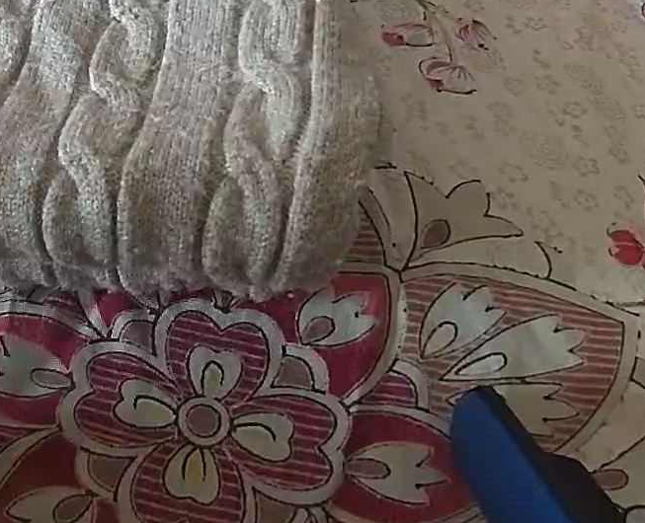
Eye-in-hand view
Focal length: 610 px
- Estimate how far from the lens the surface at column 487, row 513 is. Use centimetres. No need to be exact.
= 10
- Depth estimate for the surface at column 135, row 121, please. Use centimetres. No need to be exact.
= 9
- Looking at this photo, what's the depth of the surface at column 585, row 239? Use centimetres. No need to be exact.
= 15
- Tell me the distance from the viewpoint to the surface at column 574, row 430. Use centimetres. No need to be exact.
= 12
- Depth to the surface at column 522, row 51, please. Use centimetres. No need to be exact.
= 19
- Camera-to-surface at column 136, row 462 range? Use centimetres. No need to be exact.
= 11
- How much distance lies between the surface at column 45, row 448 and the surface at column 585, row 239, point to point? Use centimetres. No need to be exact.
= 13
- What distance is the surface at column 45, row 448 from the camera at? Use centimetres. No need to be exact.
= 10
